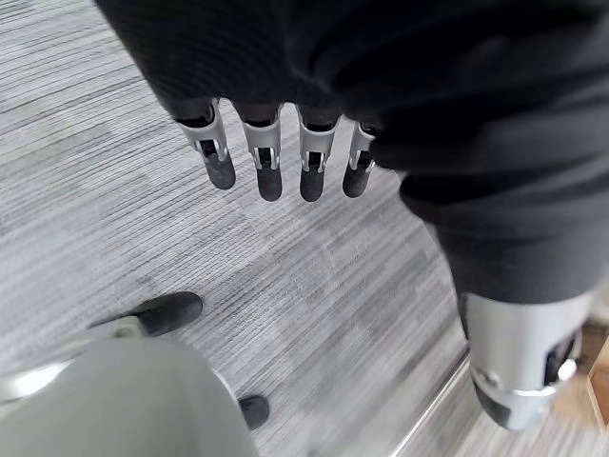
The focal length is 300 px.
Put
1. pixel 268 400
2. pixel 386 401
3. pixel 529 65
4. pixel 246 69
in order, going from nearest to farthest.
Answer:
pixel 529 65, pixel 246 69, pixel 268 400, pixel 386 401

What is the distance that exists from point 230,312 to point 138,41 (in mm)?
530

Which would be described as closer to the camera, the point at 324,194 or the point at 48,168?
the point at 48,168

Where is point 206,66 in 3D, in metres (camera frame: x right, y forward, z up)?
(-0.025, 0.070, 0.042)

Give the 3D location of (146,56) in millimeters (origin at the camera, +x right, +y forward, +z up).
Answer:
(-39, 71, 45)

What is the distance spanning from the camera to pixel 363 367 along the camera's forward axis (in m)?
0.641

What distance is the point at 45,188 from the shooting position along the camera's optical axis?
47.6cm

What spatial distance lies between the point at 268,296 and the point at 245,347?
10.2cm

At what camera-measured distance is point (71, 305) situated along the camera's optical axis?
0.468m

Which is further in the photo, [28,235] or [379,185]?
[379,185]

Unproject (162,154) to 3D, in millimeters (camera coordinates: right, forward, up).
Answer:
(-271, 545, 166)

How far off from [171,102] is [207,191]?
0.503m

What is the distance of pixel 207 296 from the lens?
544mm

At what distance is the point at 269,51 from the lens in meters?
0.064

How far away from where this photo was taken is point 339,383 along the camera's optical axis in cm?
62.0

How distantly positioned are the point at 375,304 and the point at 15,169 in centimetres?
69.0

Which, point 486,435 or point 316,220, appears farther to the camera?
point 486,435

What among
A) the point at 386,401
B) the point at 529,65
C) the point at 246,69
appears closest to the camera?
the point at 529,65

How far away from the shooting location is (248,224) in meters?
0.588

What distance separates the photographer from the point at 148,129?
54.2 cm

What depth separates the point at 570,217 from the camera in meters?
0.053

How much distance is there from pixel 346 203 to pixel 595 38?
64.7 centimetres

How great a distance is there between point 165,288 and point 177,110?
48.4 centimetres
